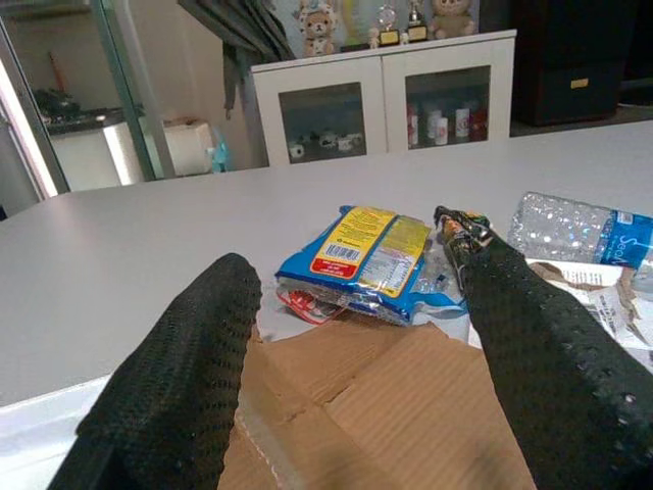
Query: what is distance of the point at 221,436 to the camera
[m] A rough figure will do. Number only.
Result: 0.07
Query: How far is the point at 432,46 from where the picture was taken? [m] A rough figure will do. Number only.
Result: 1.04
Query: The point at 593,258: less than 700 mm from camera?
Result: Yes.
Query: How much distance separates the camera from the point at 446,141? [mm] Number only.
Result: 1179
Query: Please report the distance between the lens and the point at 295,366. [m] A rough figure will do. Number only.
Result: 0.25
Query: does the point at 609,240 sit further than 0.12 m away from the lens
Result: Yes.
